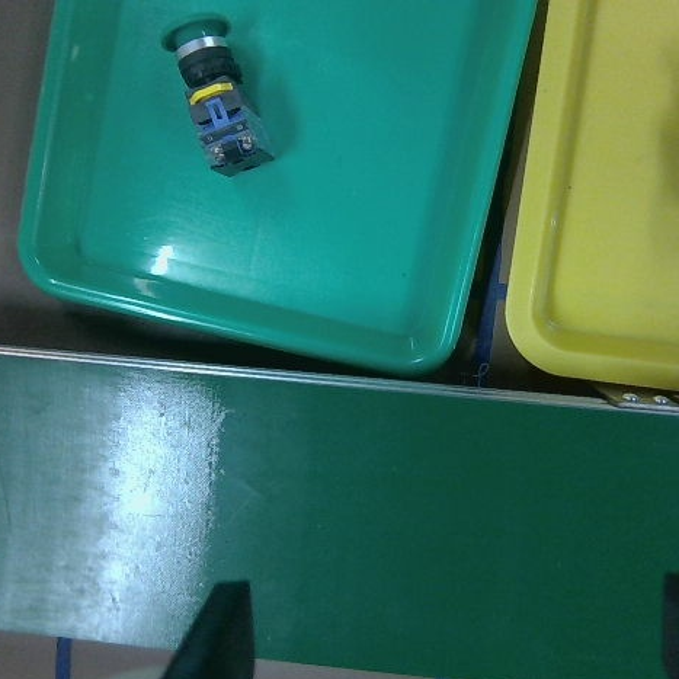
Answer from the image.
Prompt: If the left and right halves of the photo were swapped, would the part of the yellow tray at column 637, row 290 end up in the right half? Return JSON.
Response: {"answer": "no"}

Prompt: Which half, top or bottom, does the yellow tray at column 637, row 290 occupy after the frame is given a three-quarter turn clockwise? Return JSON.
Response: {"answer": "top"}

